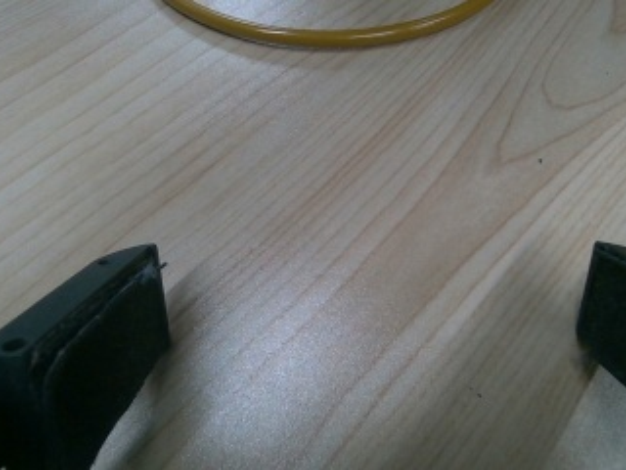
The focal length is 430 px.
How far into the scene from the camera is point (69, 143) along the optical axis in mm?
124

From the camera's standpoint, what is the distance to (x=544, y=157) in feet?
0.380

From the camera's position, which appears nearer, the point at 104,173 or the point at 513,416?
the point at 513,416

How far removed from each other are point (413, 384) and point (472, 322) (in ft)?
0.066

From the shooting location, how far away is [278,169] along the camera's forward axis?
0.385 ft

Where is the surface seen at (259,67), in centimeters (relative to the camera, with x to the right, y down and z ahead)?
(-1.7, -5.3, 13.5)

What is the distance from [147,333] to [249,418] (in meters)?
0.029

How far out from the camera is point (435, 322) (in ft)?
0.318

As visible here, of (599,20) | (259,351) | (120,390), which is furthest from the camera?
(599,20)

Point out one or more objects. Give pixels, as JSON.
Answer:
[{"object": "yellow ring", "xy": [321, 34]}]

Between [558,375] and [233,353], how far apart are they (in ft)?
0.235

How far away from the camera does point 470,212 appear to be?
4.30 inches

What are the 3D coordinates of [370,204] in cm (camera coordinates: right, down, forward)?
(1.5, -0.8, 11.1)

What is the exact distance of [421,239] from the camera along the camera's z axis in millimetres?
106

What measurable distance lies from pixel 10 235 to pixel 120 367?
0.065m

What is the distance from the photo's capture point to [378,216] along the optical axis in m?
0.110

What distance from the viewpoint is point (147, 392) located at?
0.090 m
